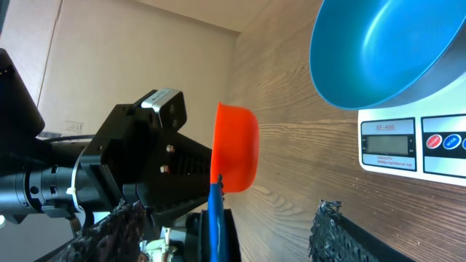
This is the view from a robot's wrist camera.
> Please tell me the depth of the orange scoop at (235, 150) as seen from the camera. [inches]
5.6 in
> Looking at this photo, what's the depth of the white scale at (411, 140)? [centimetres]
24.4 cm
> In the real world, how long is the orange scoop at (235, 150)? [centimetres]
5.5 cm
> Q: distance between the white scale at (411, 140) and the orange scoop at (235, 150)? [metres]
0.212 m
